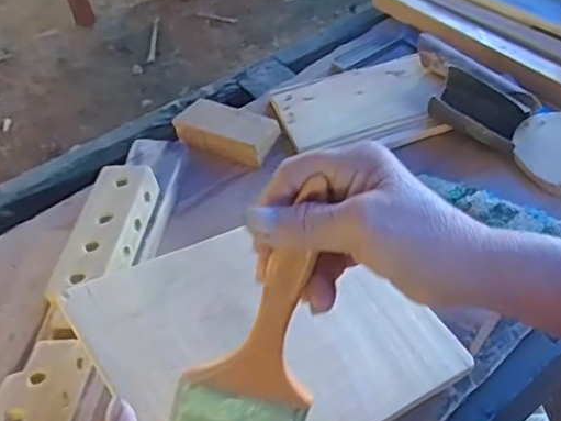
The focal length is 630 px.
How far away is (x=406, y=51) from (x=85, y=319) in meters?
0.503

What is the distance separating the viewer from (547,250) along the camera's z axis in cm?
27.4

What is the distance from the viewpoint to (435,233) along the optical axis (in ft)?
0.919

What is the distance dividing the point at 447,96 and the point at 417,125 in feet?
0.167

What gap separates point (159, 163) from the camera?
663mm

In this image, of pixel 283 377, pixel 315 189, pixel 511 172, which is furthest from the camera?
pixel 511 172

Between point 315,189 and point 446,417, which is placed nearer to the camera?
point 315,189

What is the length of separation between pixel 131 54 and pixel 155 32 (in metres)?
0.132

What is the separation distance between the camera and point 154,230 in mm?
617

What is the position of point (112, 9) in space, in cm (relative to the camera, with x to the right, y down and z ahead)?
(-60.6, -78.2, 272.1)

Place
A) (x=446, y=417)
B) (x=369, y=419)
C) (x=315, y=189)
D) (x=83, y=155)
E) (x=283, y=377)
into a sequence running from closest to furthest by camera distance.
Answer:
1. (x=315, y=189)
2. (x=283, y=377)
3. (x=369, y=419)
4. (x=446, y=417)
5. (x=83, y=155)

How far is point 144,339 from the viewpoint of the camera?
0.438 m

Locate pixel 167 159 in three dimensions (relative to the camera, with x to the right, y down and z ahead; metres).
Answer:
(-0.101, -0.049, 0.666)

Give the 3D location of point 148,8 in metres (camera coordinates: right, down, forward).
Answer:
(-0.421, -0.705, 2.404)

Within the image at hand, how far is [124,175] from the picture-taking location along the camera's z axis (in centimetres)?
61.3

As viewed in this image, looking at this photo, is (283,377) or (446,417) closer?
(283,377)

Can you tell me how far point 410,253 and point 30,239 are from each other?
0.460m

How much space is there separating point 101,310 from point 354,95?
1.214ft

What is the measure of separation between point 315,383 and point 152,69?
1880 mm

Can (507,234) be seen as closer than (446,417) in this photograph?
Yes

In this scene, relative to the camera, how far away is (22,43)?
94.70 inches

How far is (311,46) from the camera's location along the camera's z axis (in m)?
0.841

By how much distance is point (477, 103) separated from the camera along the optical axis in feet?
2.054
